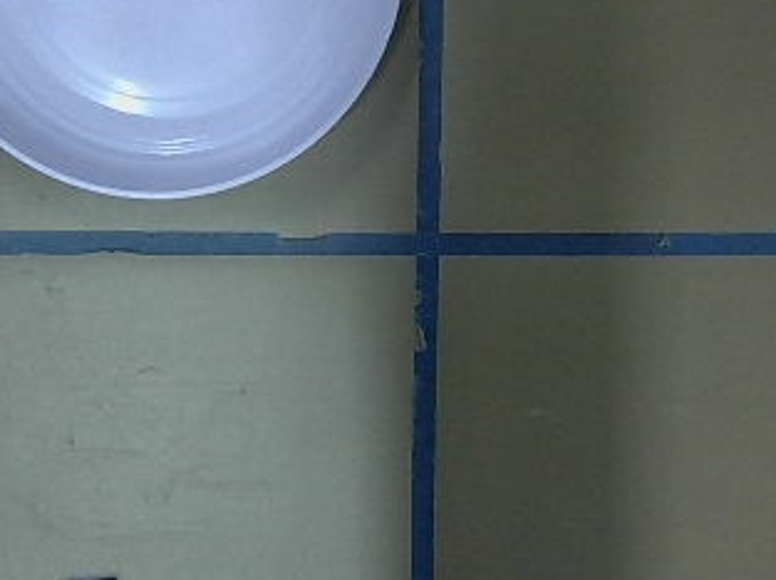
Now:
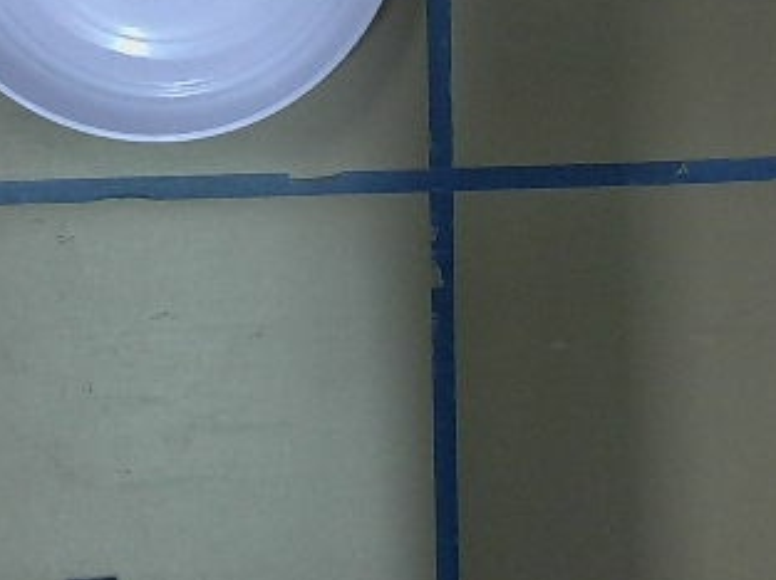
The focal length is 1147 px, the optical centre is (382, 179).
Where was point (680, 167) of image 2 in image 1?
[663, 239]
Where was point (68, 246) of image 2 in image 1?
[56, 298]
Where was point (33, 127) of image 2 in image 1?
[27, 179]
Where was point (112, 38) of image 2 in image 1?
[110, 95]
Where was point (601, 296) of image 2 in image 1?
[582, 364]
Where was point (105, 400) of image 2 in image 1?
[86, 452]
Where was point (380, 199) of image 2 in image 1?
[367, 261]
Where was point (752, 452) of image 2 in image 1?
[727, 524]
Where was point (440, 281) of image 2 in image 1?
[423, 344]
